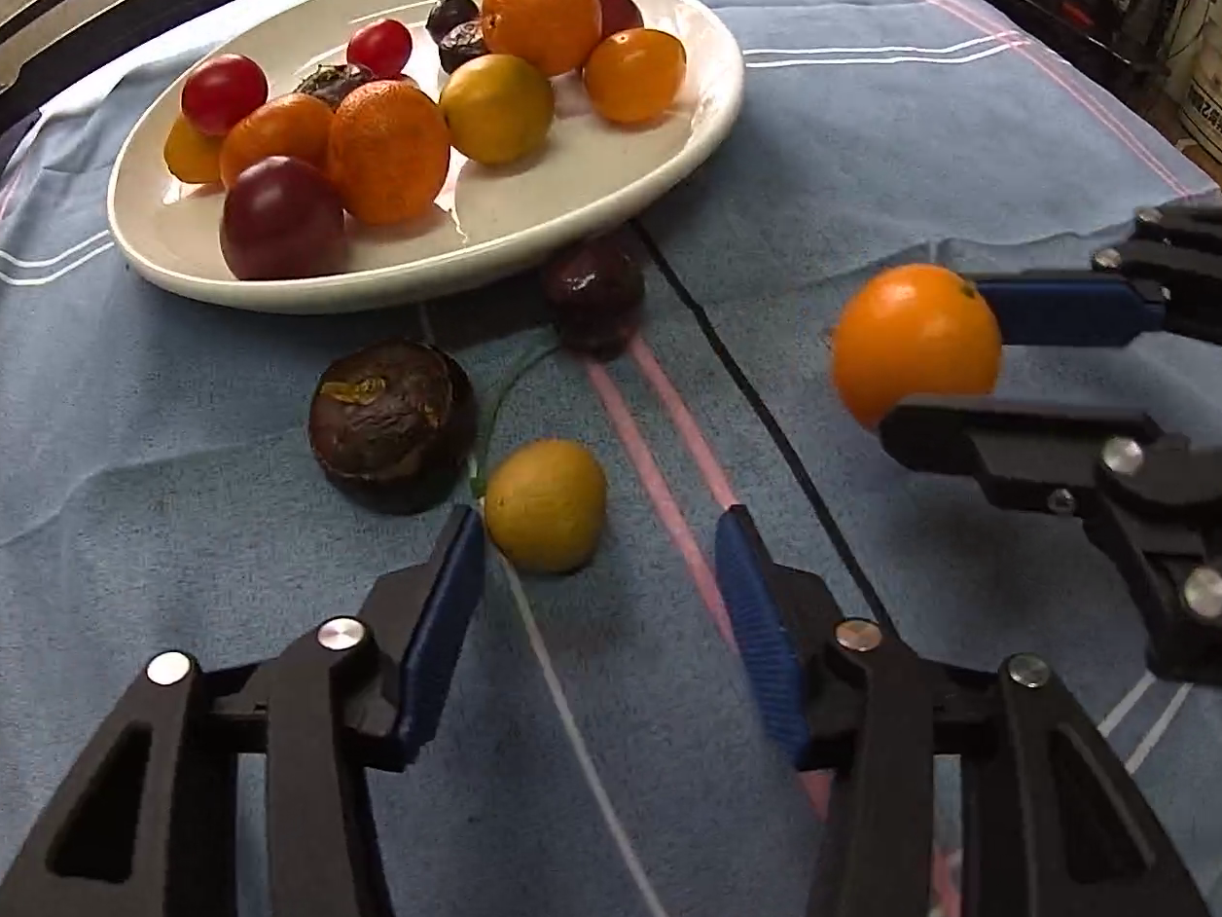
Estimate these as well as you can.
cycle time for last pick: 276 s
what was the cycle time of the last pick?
The last pick had a cycle time of 276 s.

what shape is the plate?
oval

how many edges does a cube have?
12 edges

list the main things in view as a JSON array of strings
["plate", "assorted fruit", "tablecloth", "robot grippers"]

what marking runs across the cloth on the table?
coloured stripes

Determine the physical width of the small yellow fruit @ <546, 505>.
1.0 inches

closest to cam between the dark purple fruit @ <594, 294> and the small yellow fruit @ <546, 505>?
The small yellow fruit

